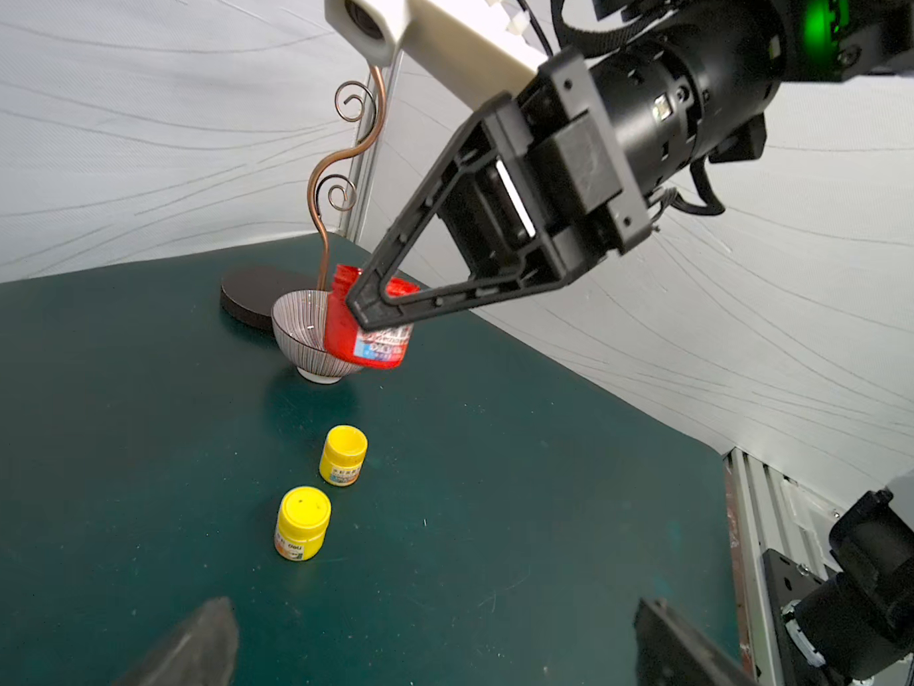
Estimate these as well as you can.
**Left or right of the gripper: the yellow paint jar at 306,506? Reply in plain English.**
From the hand's current position, the yellow paint jar at 306,506 is to the left.

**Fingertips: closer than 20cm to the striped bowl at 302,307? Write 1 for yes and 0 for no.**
0

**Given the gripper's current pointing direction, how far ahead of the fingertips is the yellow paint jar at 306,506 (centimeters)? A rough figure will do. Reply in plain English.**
The forward distance from the fingertips along the tool axis to the yellow paint jar at 306,506 is 17cm.

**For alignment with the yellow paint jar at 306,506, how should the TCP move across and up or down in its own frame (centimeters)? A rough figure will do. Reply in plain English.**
The alignment correction needed for the yellow paint jar at 306,506 in gripper coordinates is 9cm to the left and 12cm down.

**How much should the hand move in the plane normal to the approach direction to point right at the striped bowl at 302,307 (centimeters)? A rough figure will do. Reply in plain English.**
The in-plane displacement from the gripper axis to the striped bowl at 302,307 amounts to 14cm to the left and 6cm down.

